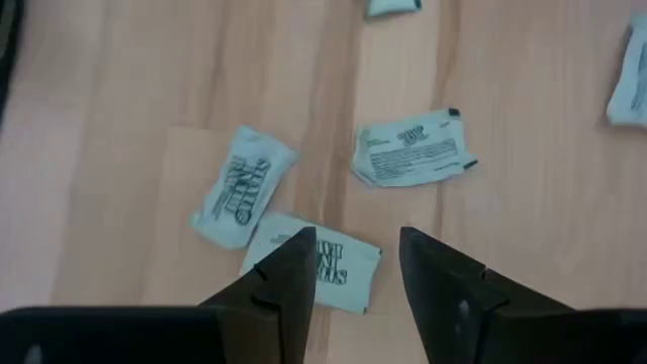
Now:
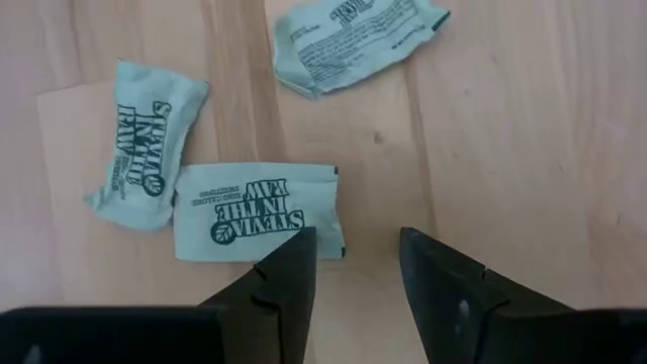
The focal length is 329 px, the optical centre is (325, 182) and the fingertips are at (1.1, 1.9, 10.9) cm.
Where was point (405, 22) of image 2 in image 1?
[447, 157]
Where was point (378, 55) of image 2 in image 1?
[424, 172]
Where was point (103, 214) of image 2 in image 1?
[199, 228]
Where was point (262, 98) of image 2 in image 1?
[336, 178]
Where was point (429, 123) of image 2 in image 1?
[445, 226]
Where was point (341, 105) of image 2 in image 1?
[389, 198]
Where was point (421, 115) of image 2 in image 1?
[441, 220]
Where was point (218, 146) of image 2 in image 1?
[295, 203]
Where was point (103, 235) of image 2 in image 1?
[193, 246]
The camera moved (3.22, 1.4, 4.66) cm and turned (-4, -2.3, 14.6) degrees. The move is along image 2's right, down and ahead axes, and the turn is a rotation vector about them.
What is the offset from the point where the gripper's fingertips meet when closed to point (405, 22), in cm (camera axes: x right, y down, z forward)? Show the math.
Same point in image 1: (447, 157)
Lens distortion: small
With the camera's turn undone = (447, 157) rotated by (4, 2.3, -14.6) degrees = (450, 101)
Parallax in y = 101 − 22 = 79 px
Pixels from centre = 101 − 182 = -81 px
Depth = (focal length × move down − pixels from centre × move ahead) / parallax = (329 × 1.4 − (-81) × 4.66) / 79 = (460.6 − (-377.46)) / 79 = 838.06 / 79 = 10.6 cm
Right of the camera = (x − centre x) × depth / focal length = (405 − 325) × 10.6 / 329 = 2.6 cm
Down from the camera = (y − centre y) × depth / focal length = (22 − 182) × 10.6 / 329 = -5.2 cm
Offset = (right, down, depth) − fingertips = (2.6, -5.2, 10.6) − (1.1, 1.9, 10.9) = (1.5, -7.1, -0.3) cm
Between the fingers? no
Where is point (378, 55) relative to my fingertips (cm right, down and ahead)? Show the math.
Same point in image 1: (424, 172)
Lens distortion: small
With the camera's turn undone = (424, 172) rotated by (4, 2.3, -14.6) degrees = (430, 122)
Parallax in y = 122 − 55 = 67 px
Pixels from centre = 122 − 182 = -60 px
Depth = (focal length × move down − pixels from centre × move ahead) / parallax = (329 × 1.4 − (-60) × 4.66) / 67 = (460.6 − (-279.6)) / 67 = 740.2 / 67 = 11.0 cm
Right of the camera = (x − centre x) × depth / focal length = (378 − 325) × 11.0 / 329 = 1.8 cm
Down from the camera = (y − centre y) × depth / focal length = (55 − 182) × 11.0 / 329 = -4.2 cm
Offset = (right, down, depth) − fingertips = (1.8, -4.2, 11.0) − (1.1, 1.9, 10.9) = (0.7, -6.1, 0.1) cm
Between the fingers? no
